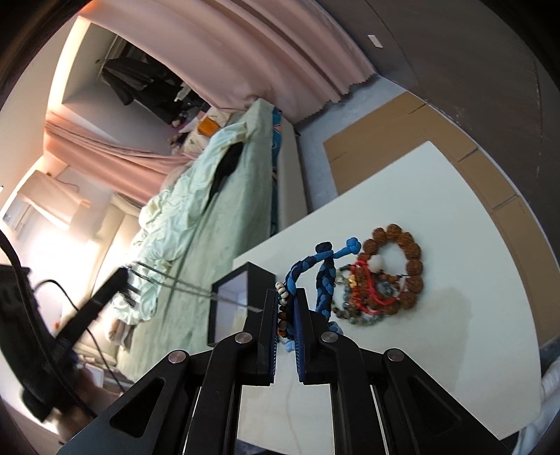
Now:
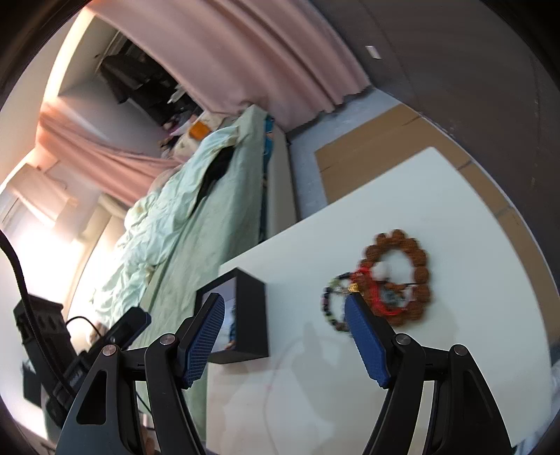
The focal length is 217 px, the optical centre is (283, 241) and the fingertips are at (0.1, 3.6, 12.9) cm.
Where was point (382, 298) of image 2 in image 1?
[378, 288]
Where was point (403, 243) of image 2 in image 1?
[397, 237]
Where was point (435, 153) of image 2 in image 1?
[433, 147]
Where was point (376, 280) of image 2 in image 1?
[372, 272]
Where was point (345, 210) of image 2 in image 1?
[346, 205]
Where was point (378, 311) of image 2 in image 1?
[373, 300]
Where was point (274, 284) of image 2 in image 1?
[284, 276]
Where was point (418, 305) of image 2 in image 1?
[410, 295]
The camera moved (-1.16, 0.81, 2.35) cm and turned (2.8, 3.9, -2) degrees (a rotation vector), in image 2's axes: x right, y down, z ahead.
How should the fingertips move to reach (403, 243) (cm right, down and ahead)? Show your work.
Match in image 1: (397, 237)
Lens distortion: noticeable, but triangulation still works here
Without the rotation = (397, 237) rotated by (-2.8, -3.9, 2) degrees = (379, 251)
Shift in x = 379 - 403 = -24 px
Pixels from centre = 379 - 283 = 96 px
Depth = (focal length · move right - pixels from centre · move ahead) / shift = (217 · (-1.16) - 96 · 2.35) / (-24) = (-251.72 - 225.6) / (-24) = -477.32 / (-24) = 19.9 cm
Right of the camera ≈ 12.4 cm
Down from the camera ≈ 0.2 cm
Offset = (right, down, depth) - fingertips = (12.4, 0.2, 19.9) - (0.1, 3.6, 12.9) = (12.3, -3.4, 7.0) cm
Is that point where the fingertips would close? no
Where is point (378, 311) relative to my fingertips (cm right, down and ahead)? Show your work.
Match in image 1: (373, 300)
Lens distortion: too large to triangulate
Depth by eye ≈ 16.9 cm
Right of the camera ≈ 8.3 cm
Down from the camera ≈ 6.1 cm
Offset = (right, down, depth) - fingertips = (8.3, 6.1, 16.9) - (0.1, 3.6, 12.9) = (8.2, 2.5, 4.0) cm
Is that point where the fingertips would close? no
